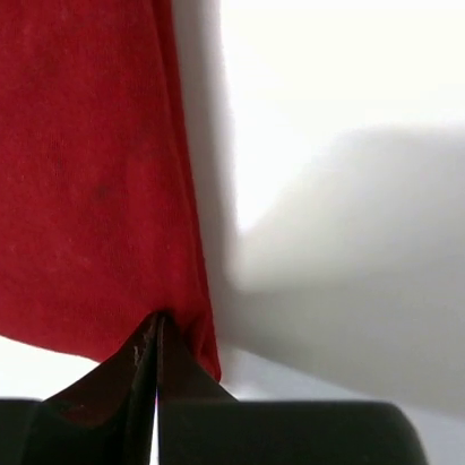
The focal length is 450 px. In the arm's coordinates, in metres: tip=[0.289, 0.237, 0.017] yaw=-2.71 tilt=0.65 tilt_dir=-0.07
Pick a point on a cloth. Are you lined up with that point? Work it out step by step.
Cloth: at (6, 135)
Going straight down, the gripper lands at: (166, 318)
Offset right in the picture ≈ -0.060 m
Offset up in the picture ≈ 0.054 m
Picture right, in the arm's axes = (cos(yaw), sin(yaw)) = (cos(-2.71), sin(-2.71)) = (-0.908, -0.418)
Picture up, in the arm's axes = (-sin(yaw), cos(yaw)) = (0.418, -0.908)
Move = offset right · picture right + offset up · picture up = -0.060 · (-0.908, -0.418) + 0.054 · (0.418, -0.908) = (0.077, -0.024) m
Goal = tip + move = (0.289, 0.237) + (0.077, -0.024) = (0.366, 0.213) m
Length of the move = √(0.077² + (-0.024)²) = 0.081 m
Lined up (within 0.02 m)? 0.081 ≥ 0.02, so no
